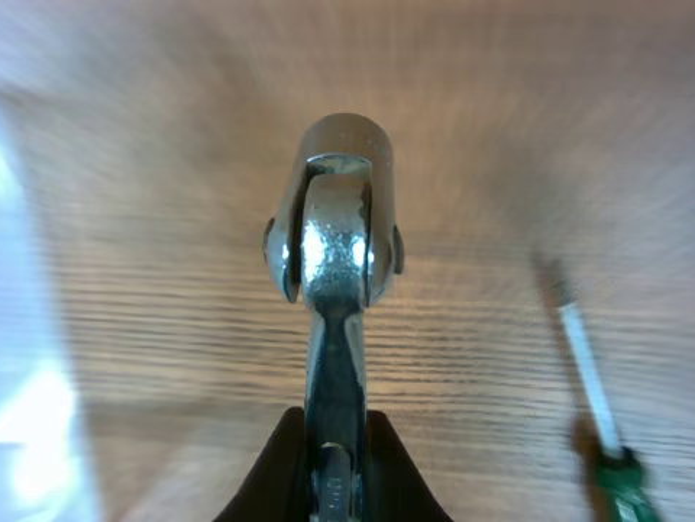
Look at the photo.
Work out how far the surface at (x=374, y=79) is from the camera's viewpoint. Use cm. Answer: Seen from the camera, the surface at (x=374, y=79) lies at a depth of 12.9 centimeters.
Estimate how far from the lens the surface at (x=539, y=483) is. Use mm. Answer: Along the camera's viewing axis, the surface at (x=539, y=483) is 156 millimeters out.
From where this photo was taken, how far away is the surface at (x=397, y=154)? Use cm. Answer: The z-distance from the camera to the surface at (x=397, y=154) is 13.3 centimeters.
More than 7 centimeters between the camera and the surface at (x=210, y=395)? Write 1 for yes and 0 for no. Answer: 1
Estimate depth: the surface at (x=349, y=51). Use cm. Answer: The surface at (x=349, y=51) sits 12.7 centimeters from the camera.
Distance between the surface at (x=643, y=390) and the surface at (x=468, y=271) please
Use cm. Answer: Between the surface at (x=643, y=390) and the surface at (x=468, y=271), the distance is 6.8 centimeters.
